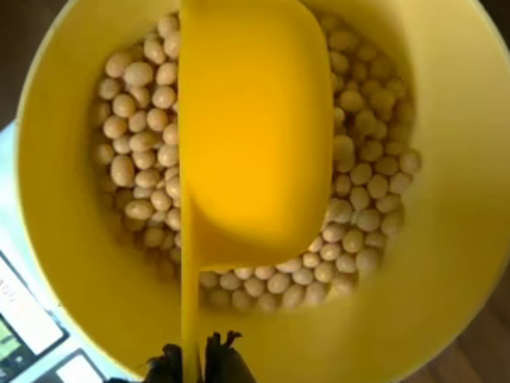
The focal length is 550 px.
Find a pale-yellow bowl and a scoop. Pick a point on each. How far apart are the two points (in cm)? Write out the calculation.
Pale-yellow bowl: pixel (331, 351), depth ≈ 14.7 cm
Scoop: pixel (256, 92), depth ≈ 10.1 cm
Offset in the image plane ≈ 6.6 cm
Depth offset = 14.7 - 10.1 = 4.6 cm
Total distance = √(offset in the image plane² + depth offset²) = √(6.6² + 4.6²) = 8.0 cm
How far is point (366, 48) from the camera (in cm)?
15.7
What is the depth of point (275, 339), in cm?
16.0
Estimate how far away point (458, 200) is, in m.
0.14
